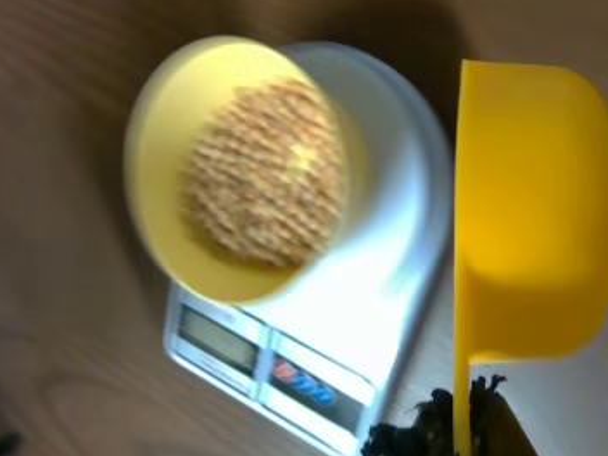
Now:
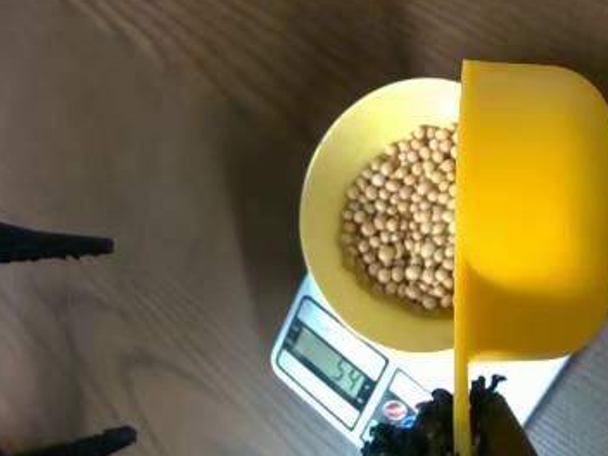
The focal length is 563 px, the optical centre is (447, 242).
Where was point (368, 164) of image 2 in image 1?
[198, 137]
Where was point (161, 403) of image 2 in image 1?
[82, 414]
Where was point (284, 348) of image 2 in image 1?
[176, 334]
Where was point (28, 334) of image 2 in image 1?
out of view
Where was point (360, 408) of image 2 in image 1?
[251, 375]
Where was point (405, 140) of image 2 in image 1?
[231, 109]
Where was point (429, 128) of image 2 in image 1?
[248, 93]
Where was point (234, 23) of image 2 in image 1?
[72, 29]
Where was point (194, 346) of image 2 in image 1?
[100, 353]
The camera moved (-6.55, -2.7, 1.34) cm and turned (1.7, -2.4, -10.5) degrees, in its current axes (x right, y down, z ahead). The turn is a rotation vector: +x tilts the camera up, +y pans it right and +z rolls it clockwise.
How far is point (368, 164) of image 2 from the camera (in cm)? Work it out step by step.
Match in image 1: (198, 137)
Lens distortion: small
Corrected for the turn = (198, 137) rotated by (-1.7, 2.4, 10.5) degrees = (248, 115)
Disparity in x = 248 − 368 = -120 px
Pixels from centre = 248 − 447 = -199 px
Depth = (focal length × move right − pixels from centre × move ahead) ÷ disparity = (563 × (-6.55) − (-199) × 1.34) ÷ (-120) = (-3687.65 − (-266.66)) ÷ (-120) = -3420.99 ÷ (-120) = 28.5 cm
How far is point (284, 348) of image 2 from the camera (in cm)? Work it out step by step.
Match in image 1: (176, 334)
Lens distortion: small
Corrected for the turn = (176, 334) rotated by (-1.7, 2.4, 10.5) degrees = (190, 301)
Disparity in x = 190 − 284 = -94 px
Pixels from centre = 190 − 447 = -257 px
Depth = (focal length × move right − pixels from centre × move ahead) ÷ disparity = (563 × (-6.55) − (-257) × 1.34) ÷ (-94) = (-3687.65 − (-344.38)) ÷ (-94) = -3343.27 ÷ (-94) = 35.6 cm
